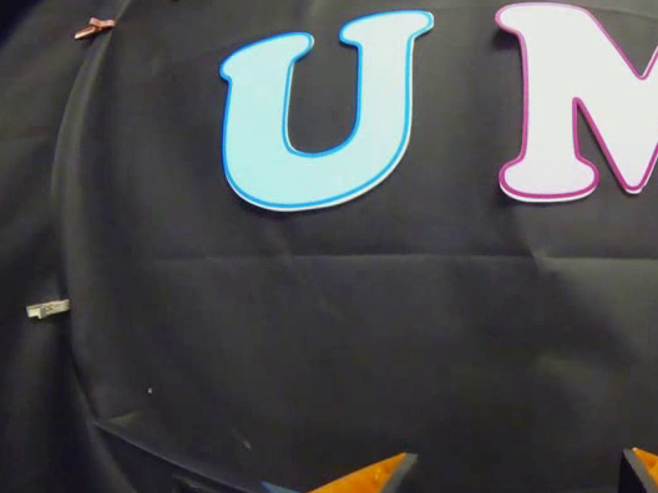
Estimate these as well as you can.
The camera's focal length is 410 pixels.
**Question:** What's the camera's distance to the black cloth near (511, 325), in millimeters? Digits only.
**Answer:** 455

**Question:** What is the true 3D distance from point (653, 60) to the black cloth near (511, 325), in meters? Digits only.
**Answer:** 0.455

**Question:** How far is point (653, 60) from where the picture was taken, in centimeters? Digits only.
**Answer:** 35.7

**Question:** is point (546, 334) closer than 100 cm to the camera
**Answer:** Yes

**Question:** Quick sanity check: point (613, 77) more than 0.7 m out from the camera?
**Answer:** No

